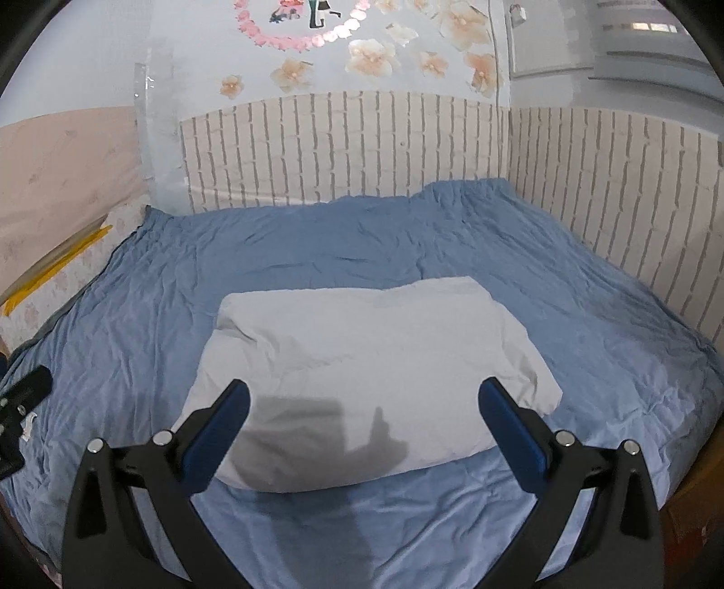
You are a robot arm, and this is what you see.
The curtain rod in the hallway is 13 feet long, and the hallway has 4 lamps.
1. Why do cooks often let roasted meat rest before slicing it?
Resting helps the meat keep more of its juices when it is cut.
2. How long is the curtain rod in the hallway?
13 feet.
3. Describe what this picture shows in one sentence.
A robot gripper with two open fingers is over a bed with a wrinkled blue sheet and a white pillow, with cream padded panels and flower decorations on the wall behind.
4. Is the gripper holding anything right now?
No, its fingers are open and nothing is held between them.
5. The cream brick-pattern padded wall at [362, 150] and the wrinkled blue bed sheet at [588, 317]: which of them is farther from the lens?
the cream brick-pattern padded wall
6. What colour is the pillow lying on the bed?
The pillow is white.
